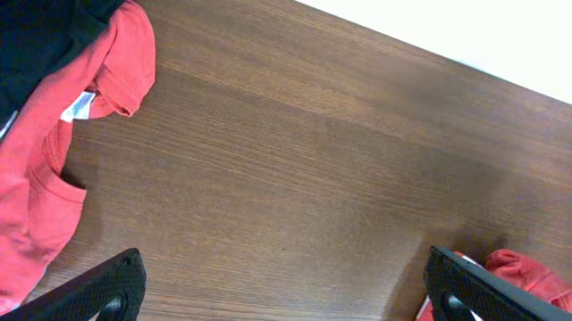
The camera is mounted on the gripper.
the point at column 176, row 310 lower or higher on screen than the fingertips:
lower
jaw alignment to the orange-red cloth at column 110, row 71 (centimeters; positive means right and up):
-18.0, 2.5
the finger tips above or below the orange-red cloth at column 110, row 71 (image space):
below
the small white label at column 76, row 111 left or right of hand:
left
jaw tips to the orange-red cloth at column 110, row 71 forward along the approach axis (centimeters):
23.3
